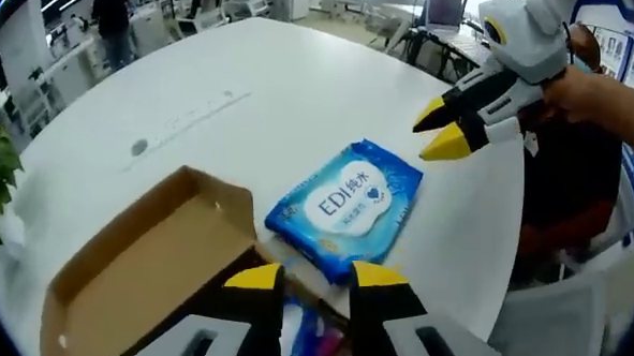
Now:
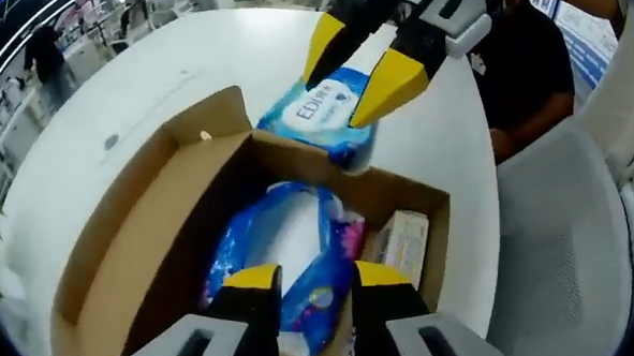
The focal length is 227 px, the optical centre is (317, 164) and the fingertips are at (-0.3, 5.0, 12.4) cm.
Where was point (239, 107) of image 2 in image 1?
[248, 216]
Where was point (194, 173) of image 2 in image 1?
[201, 244]
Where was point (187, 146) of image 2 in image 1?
[203, 199]
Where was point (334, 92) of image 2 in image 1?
[368, 185]
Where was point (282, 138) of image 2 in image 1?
[287, 252]
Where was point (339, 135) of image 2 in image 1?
[355, 244]
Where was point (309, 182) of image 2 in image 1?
[301, 298]
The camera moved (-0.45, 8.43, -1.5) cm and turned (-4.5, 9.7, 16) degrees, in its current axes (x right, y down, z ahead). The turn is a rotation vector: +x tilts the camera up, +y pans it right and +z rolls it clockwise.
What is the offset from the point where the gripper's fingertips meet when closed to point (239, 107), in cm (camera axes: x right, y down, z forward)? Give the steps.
Same point in image 1: (248, 216)
Lens distortion: small
Corrected for the turn = (248, 216) rotated by (4.5, -9.7, -16) degrees = (221, 223)
Parallax in y = 223 - 107 = 116 px
Pixels from centre = 223 - 164 = 59 px
Depth = (focal length * move down - pixels from centre * move ahead) / parallax = (227 * 8.43 - 59 * (-1.5)) / 116 = (1913.61 - (-88.5)) / 116 = 2002.11 / 116 = 17.3 cm
Right of the camera ≈ -6.3 cm
Down from the camera ≈ -4.6 cm
Offset = (right, down, depth) - fingertips = (-6.3, -4.6, 17.3) - (-0.3, 5.0, 12.4) = (-6.0, -9.6, 4.9) cm
Between the fingers? no
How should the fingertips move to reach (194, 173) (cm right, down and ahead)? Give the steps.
Same point in image 1: (201, 244)
Lens distortion: too large to triangulate
Estimated depth ≈ 16.3 cm
Right of the camera ≈ -9.9 cm
Down from the camera ≈ 0.7 cm
Offset = (right, down, depth) - fingertips = (-9.9, 0.7, 16.3) - (-0.3, 5.0, 12.4) = (-9.6, -4.3, 3.9) cm
Between the fingers? no
